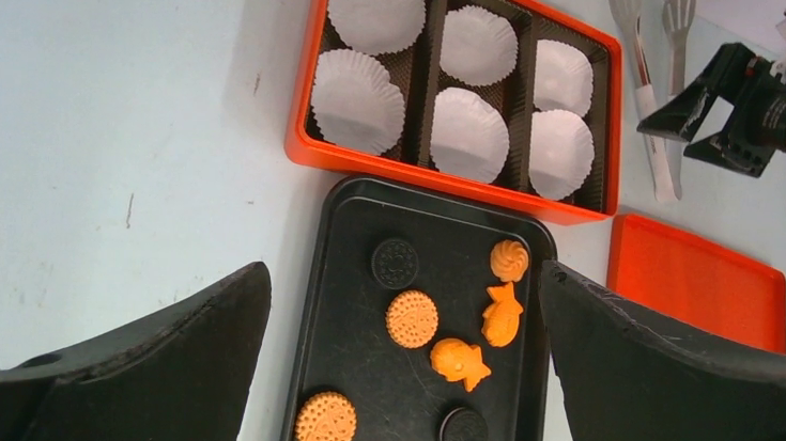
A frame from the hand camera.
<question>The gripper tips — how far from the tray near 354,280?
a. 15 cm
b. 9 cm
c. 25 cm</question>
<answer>c.</answer>
